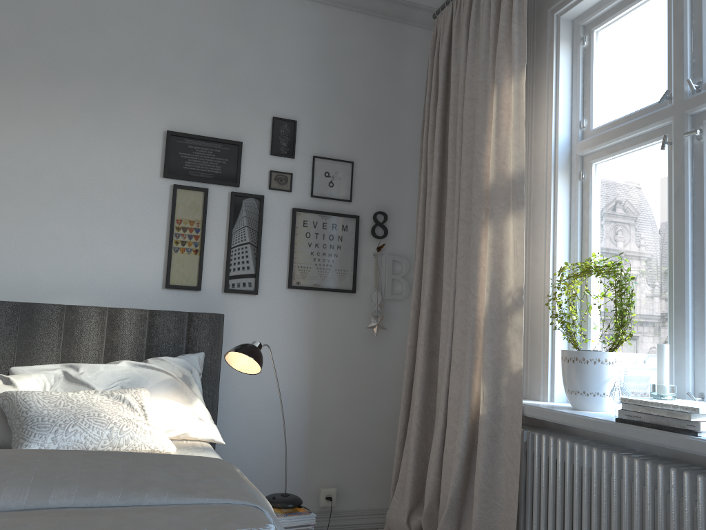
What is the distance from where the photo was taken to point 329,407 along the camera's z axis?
3.14m

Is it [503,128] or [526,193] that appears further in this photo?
[526,193]

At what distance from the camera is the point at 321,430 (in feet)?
10.2

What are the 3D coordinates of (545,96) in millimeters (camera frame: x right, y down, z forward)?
(810, -755, 2568)

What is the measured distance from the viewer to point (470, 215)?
2646 mm

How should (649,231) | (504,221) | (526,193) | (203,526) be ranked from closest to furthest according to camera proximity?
(203,526) → (649,231) → (504,221) → (526,193)

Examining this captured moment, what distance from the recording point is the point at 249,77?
10.3 ft

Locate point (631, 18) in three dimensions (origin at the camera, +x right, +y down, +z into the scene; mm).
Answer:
(1068, -989, 2347)

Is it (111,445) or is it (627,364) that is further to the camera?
(627,364)

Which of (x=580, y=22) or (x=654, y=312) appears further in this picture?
(x=580, y=22)

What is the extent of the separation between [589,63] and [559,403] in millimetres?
1383

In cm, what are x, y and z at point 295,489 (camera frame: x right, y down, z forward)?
(-29, 106, 305)

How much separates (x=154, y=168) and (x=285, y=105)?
2.45 ft

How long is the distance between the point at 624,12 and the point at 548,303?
1.16 meters

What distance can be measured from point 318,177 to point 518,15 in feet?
4.11

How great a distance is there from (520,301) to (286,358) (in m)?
1.28

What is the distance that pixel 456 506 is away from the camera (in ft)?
7.98

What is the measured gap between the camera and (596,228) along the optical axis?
2435 millimetres

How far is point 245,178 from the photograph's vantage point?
10.1ft

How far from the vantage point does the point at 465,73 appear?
111 inches

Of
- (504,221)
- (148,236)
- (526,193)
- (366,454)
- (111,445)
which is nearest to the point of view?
(111,445)

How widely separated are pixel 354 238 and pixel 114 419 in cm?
159

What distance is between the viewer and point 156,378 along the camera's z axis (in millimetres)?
2497
